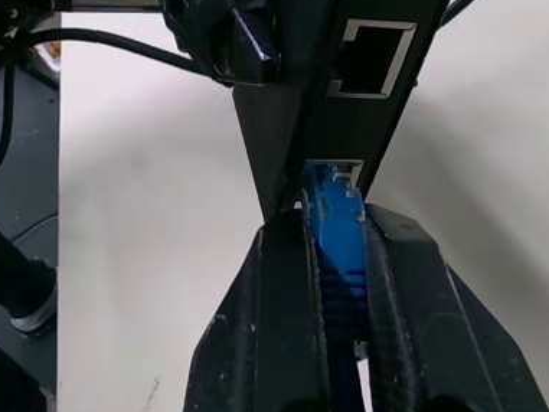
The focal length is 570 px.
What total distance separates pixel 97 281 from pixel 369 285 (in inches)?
8.59

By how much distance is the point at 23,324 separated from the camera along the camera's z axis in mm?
1153

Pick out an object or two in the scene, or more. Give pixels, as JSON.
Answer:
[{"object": "blue Ethernet cable", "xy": [336, 234]}]

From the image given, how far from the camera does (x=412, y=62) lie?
0.316 ft

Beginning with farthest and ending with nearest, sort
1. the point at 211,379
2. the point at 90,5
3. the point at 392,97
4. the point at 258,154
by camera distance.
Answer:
1. the point at 90,5
2. the point at 258,154
3. the point at 392,97
4. the point at 211,379

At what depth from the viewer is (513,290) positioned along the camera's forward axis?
0.667ft

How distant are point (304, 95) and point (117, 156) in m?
0.247

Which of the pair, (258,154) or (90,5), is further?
(90,5)

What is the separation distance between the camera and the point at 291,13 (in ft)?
0.320

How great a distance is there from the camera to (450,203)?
0.235 m

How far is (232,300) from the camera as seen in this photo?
0.073 metres

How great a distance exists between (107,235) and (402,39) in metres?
0.226

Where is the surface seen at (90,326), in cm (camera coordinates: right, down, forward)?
(-8.2, 5.3, 25.5)

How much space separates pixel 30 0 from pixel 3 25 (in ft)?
0.051

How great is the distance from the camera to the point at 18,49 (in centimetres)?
24.2

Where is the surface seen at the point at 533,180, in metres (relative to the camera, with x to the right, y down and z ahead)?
(0.105, -0.010, 0.229)

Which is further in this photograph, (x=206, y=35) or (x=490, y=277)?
(x=490, y=277)

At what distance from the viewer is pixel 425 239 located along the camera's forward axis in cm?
7.7
